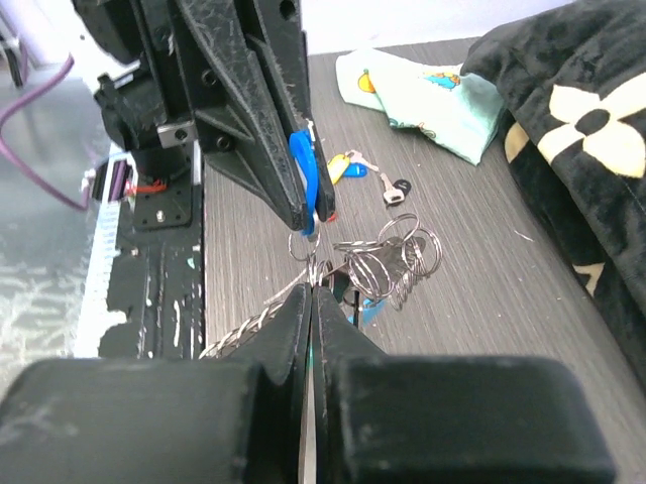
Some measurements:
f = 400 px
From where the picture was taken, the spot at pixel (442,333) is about 15.9 inches away.
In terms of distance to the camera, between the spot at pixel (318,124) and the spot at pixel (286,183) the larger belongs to the spot at pixel (318,124).
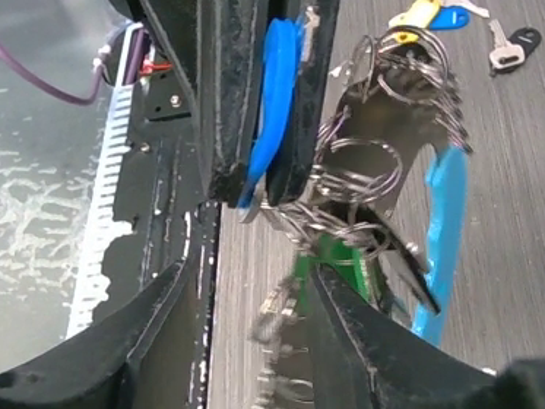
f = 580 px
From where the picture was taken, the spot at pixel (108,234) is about 19.7 inches away.
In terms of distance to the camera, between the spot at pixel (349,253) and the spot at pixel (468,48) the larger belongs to the spot at pixel (468,48).
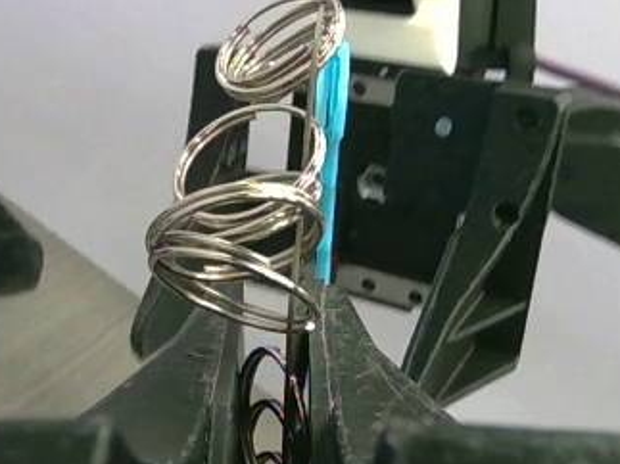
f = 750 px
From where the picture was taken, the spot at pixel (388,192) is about 11.3 inches away.
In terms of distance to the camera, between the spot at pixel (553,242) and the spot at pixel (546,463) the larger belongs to the spot at pixel (553,242).
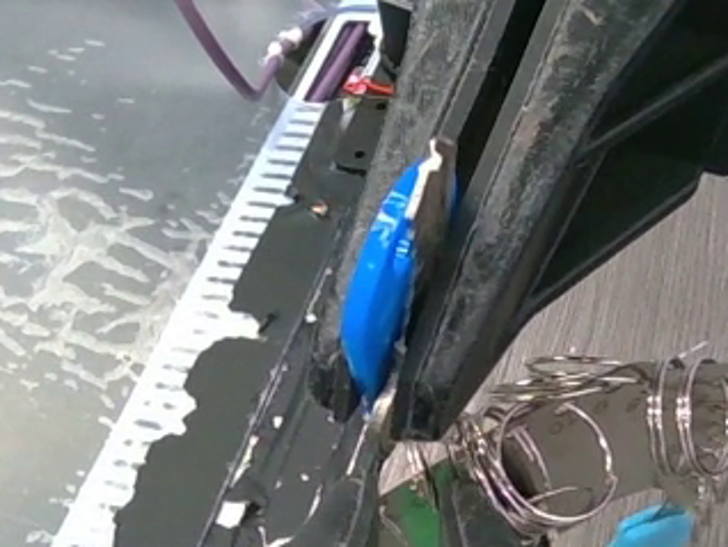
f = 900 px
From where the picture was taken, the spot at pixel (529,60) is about 4.0 inches away.
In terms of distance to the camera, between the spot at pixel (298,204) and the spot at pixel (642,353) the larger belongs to the spot at pixel (298,204).
